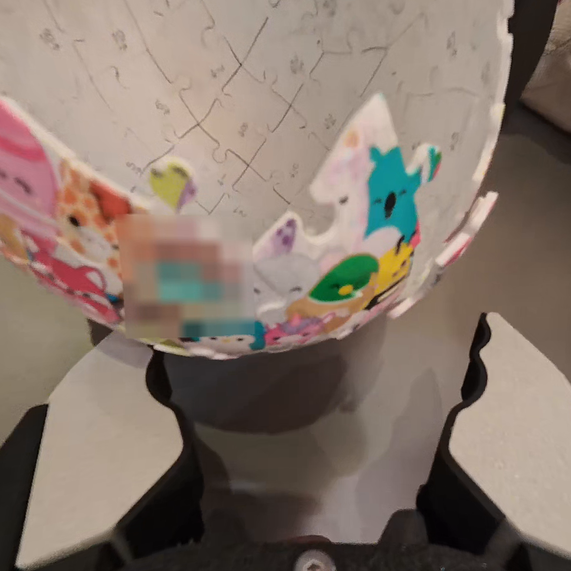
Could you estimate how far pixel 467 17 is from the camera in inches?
3.19

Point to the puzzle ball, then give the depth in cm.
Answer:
(219, 48), 11.7 cm

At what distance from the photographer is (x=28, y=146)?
0.168ft

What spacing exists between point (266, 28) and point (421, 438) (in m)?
0.17

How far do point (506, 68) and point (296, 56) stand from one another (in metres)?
0.06

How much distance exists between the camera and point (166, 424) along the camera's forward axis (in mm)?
76

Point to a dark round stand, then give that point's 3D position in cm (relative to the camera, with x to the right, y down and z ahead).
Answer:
(259,391), at (-0.9, 4.6, 14.5)

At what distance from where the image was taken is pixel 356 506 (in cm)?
13.7

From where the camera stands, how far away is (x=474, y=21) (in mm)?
80

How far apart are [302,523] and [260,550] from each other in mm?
101

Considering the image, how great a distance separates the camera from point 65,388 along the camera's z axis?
89 millimetres

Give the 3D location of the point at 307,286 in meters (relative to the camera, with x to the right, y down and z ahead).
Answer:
(0.005, 0.001, 0.060)

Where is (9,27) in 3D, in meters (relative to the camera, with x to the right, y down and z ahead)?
(-0.053, -0.050, 0.084)

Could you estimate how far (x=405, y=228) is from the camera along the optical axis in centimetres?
6.3

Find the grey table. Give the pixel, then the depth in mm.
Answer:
(557, 273), 232 mm

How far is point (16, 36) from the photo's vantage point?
0.281ft

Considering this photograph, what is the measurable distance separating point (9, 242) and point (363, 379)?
5.42 inches
